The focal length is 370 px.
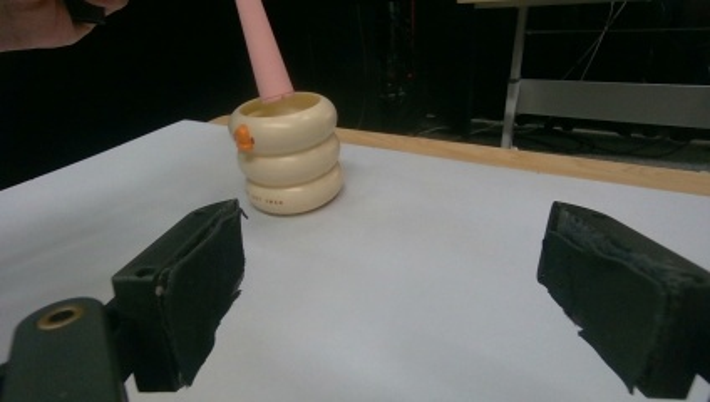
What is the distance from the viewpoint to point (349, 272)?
281 millimetres

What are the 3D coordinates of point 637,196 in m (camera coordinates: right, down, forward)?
(0.258, -0.003, 0.330)

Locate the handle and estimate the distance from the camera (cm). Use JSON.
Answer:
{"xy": [262, 51], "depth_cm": 29.3}

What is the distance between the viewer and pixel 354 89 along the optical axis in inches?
65.68

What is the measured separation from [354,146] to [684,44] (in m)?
1.70

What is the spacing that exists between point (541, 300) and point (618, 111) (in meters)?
1.53

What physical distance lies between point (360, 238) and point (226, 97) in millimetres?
1053

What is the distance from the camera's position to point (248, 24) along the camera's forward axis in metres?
0.29

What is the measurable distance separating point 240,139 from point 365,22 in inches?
55.83

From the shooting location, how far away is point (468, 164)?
1.365 ft

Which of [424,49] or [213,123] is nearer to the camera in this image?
[213,123]

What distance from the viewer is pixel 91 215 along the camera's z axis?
0.40 metres

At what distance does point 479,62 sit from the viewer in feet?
5.88

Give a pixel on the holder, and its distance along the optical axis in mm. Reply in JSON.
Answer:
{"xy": [288, 154], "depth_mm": 324}

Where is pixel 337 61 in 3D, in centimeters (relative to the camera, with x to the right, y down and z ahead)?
(-7.6, -62.4, 162.8)

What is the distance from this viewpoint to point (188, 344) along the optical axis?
0.07 m

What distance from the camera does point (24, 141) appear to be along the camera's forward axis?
80.7 cm

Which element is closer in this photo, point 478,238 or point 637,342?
point 637,342

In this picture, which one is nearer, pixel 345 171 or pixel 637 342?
pixel 637 342
